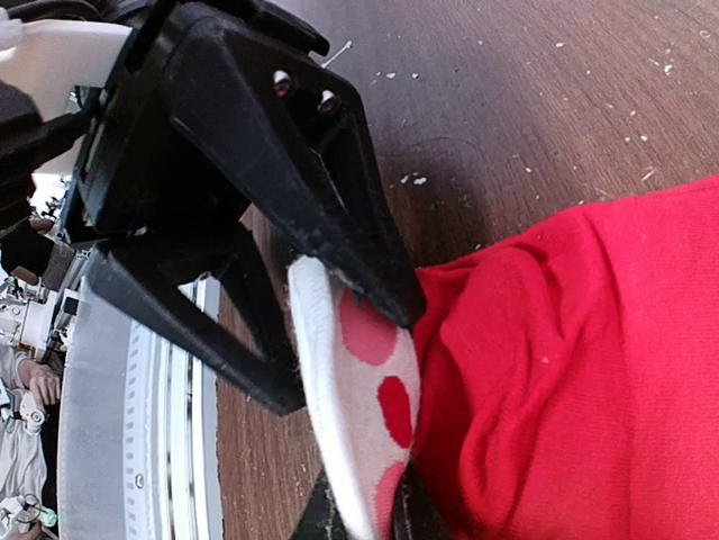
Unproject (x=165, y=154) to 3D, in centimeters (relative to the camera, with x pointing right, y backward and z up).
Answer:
(-5.4, -9.2, 3.1)

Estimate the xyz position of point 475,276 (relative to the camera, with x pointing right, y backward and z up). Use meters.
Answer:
(0.027, -0.090, -0.002)

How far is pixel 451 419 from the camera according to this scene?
0.274ft

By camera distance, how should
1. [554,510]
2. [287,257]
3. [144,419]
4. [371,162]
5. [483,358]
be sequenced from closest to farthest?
[554,510], [483,358], [371,162], [287,257], [144,419]

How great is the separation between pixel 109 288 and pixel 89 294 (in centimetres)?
49.9

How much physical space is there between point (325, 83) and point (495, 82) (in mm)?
62

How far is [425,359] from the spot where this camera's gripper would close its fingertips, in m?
0.034

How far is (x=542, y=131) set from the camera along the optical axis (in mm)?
102

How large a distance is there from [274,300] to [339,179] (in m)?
0.051

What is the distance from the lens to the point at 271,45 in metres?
0.079

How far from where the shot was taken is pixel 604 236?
73 mm

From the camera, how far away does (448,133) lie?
126 millimetres

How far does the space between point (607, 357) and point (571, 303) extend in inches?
0.55

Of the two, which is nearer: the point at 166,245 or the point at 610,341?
the point at 610,341

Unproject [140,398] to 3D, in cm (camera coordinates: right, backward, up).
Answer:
(-15.4, -22.1, -9.0)

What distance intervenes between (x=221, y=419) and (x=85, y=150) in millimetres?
126

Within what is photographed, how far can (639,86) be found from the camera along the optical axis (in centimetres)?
8.3

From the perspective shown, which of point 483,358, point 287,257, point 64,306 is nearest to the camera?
point 483,358

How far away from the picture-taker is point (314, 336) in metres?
0.080

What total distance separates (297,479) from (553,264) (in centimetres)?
10.8

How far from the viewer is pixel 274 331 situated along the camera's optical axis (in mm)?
123

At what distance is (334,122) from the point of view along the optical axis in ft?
0.350

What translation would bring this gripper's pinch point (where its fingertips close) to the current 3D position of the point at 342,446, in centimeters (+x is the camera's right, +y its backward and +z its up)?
(-0.6, 2.5, 2.1)

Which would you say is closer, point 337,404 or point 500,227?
point 337,404

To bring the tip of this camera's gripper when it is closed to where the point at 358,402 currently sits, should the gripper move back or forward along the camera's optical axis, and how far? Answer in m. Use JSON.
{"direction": "back", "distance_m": 0.017}

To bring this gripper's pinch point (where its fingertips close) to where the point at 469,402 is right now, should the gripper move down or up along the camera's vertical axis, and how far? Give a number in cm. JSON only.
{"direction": "up", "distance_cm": 2.4}

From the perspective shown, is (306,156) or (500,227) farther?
(500,227)
